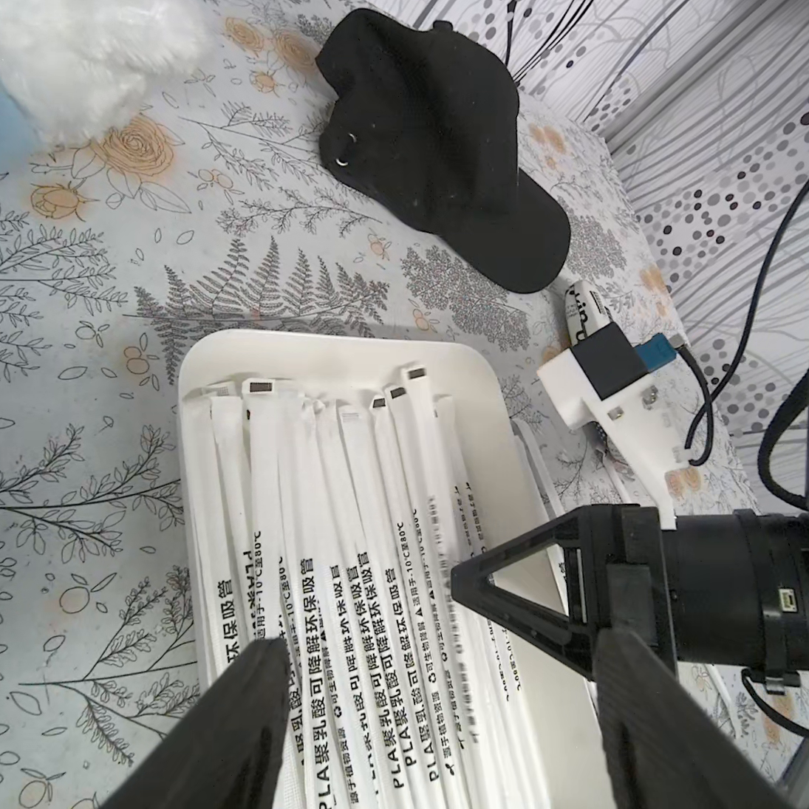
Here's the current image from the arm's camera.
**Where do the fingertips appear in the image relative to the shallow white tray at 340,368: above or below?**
Below

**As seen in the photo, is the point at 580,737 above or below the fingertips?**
Below

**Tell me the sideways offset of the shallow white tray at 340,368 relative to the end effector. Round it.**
Left: 5 centimetres

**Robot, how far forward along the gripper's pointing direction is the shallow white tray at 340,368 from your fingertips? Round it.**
18 centimetres

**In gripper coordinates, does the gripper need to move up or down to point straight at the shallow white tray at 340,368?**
Down

